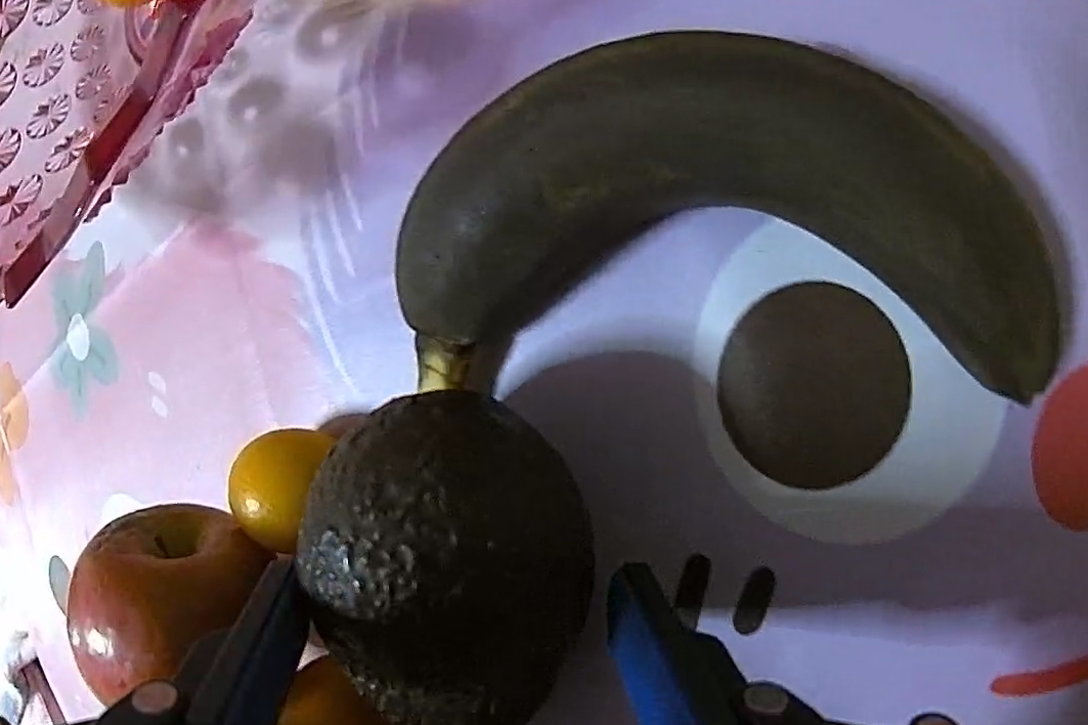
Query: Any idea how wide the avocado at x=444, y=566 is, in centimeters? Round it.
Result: 5 cm
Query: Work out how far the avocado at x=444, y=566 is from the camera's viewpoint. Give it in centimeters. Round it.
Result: 10 cm
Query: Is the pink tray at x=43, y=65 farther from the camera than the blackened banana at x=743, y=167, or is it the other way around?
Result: the pink tray
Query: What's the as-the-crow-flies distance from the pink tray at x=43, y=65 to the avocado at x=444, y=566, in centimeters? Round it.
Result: 27 cm
